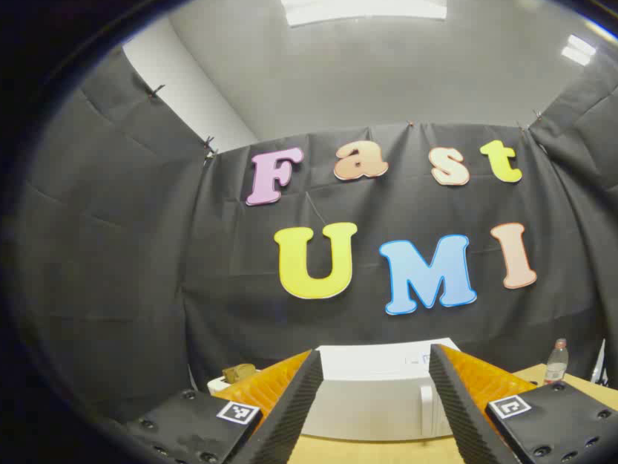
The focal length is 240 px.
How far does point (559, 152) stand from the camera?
2.097 ft

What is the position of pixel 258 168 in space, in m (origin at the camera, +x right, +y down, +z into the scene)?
(-0.293, -0.391, 1.260)

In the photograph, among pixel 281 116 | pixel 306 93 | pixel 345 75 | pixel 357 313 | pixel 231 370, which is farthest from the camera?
pixel 281 116

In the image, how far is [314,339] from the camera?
0.840m

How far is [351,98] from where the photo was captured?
88.31 inches

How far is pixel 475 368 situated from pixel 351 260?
0.841m

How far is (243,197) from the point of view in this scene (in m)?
1.199

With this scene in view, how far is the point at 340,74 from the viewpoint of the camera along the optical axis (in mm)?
1953

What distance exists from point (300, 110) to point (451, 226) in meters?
2.436

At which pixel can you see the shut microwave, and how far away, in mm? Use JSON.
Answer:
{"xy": [377, 395], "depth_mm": 377}

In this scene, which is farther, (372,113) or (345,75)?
(372,113)

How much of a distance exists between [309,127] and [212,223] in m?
2.233

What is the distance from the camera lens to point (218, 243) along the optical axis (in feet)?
3.566

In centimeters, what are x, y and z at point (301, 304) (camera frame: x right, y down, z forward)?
(-4.0, 32.3, 90.3)

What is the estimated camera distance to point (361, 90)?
6.917ft

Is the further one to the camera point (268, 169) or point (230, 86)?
point (230, 86)

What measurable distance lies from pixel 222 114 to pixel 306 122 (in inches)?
41.38

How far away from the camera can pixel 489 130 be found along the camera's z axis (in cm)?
101.0
